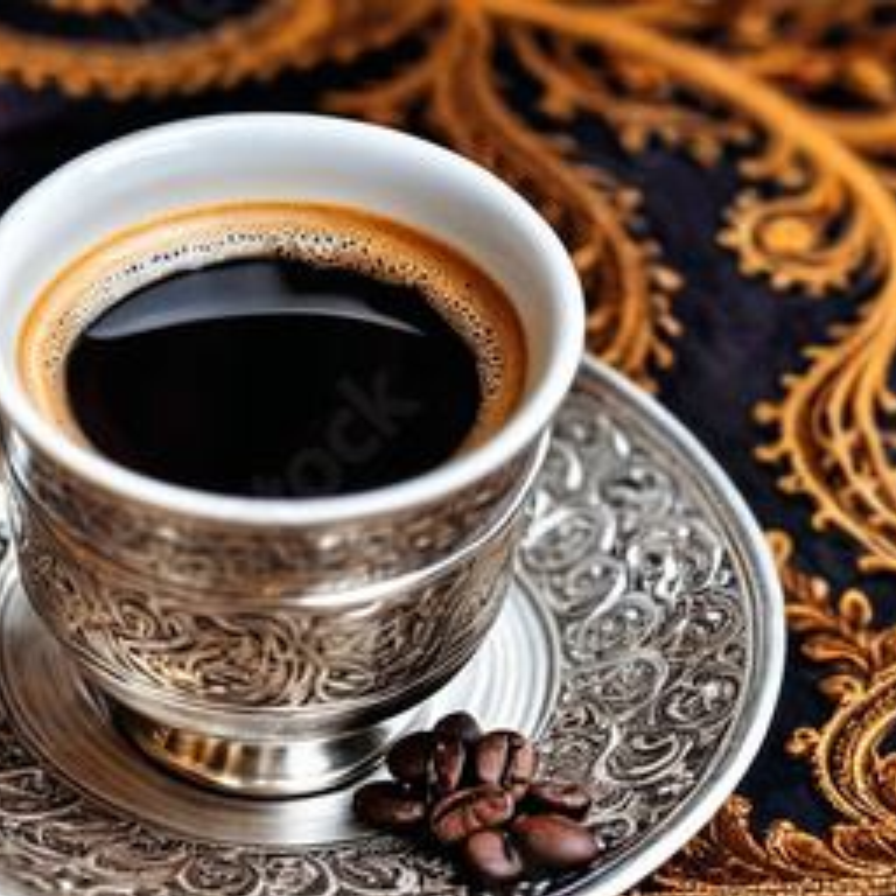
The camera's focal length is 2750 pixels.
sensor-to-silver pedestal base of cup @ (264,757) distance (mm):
343
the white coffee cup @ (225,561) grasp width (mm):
76
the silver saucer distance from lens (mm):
328
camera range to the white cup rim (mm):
349
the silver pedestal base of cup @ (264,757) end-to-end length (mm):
31
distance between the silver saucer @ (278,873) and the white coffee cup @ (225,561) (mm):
42
